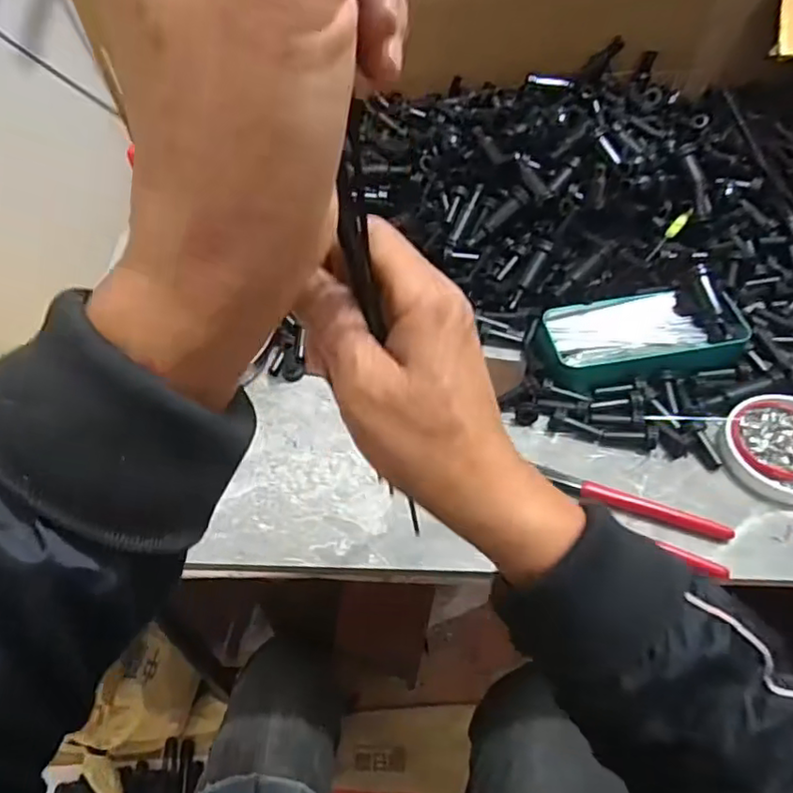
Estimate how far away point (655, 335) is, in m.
0.481
